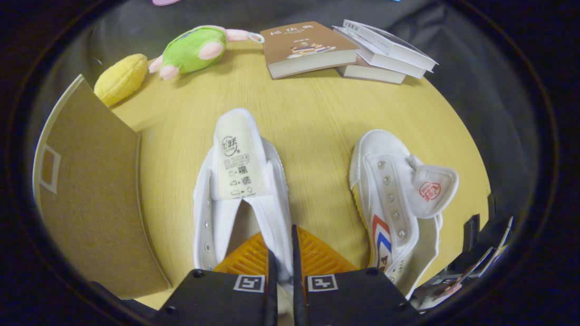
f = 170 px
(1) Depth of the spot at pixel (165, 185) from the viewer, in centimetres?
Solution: 17.3 cm
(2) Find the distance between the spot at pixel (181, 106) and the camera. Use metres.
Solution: 0.233 m
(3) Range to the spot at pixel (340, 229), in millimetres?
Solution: 170 mm
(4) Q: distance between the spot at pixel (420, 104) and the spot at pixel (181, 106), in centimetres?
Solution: 48.6 cm
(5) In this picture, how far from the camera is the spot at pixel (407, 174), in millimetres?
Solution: 128 mm
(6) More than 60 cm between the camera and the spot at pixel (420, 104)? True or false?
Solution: false
